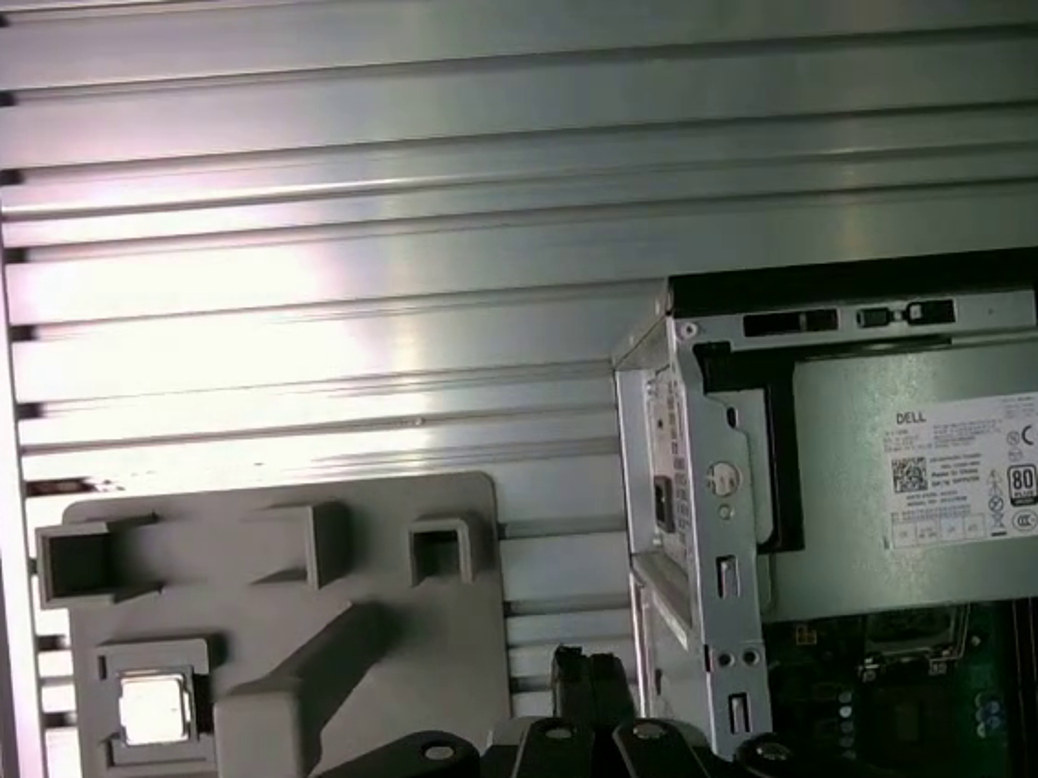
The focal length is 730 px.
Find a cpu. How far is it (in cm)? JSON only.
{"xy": [154, 705], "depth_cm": 35.0}
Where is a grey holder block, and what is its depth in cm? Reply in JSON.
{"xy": [324, 632], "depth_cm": 30.9}
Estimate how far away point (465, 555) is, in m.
0.326
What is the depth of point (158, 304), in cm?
36.8
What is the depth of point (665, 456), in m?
0.319
